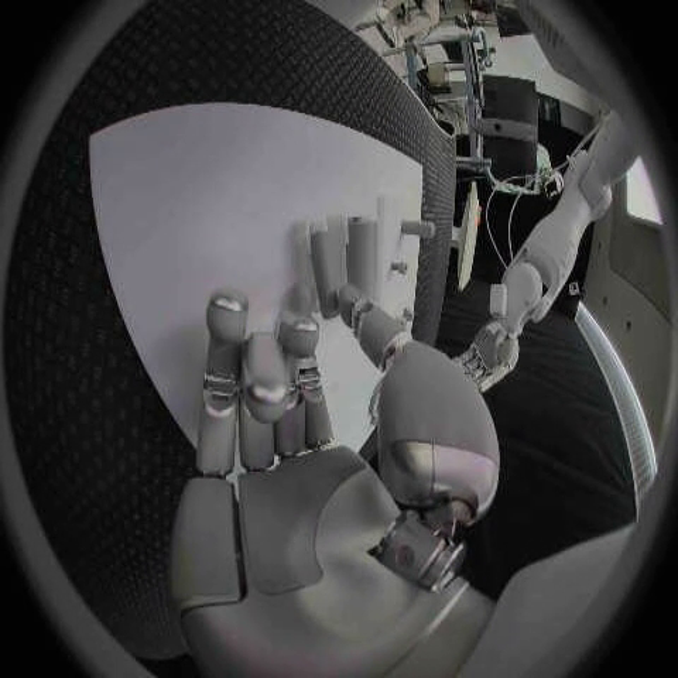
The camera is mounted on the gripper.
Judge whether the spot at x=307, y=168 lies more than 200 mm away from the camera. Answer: no
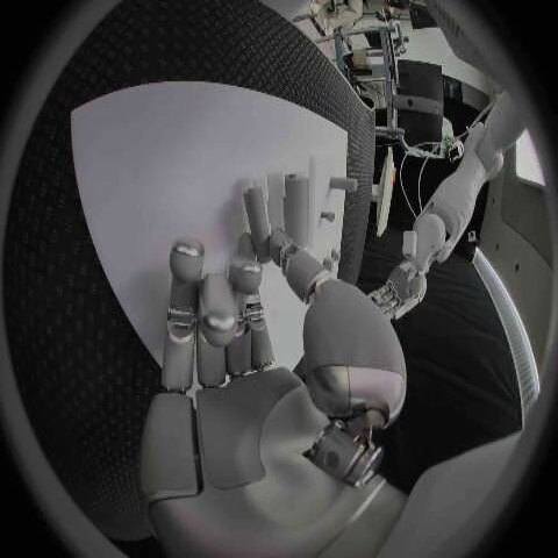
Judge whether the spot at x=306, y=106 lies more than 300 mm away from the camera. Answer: no
